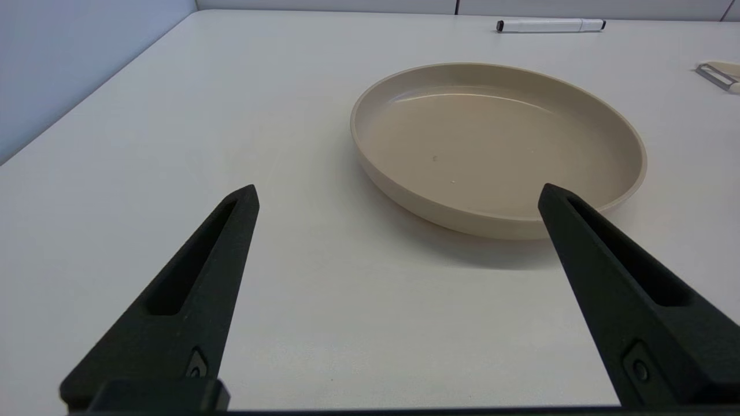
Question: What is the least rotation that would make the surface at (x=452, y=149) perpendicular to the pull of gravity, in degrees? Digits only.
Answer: 2

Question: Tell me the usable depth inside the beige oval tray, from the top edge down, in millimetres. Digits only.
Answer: 27

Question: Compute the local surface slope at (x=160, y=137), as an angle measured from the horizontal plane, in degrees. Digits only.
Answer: 0

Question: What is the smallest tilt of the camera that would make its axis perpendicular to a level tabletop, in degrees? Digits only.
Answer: 47

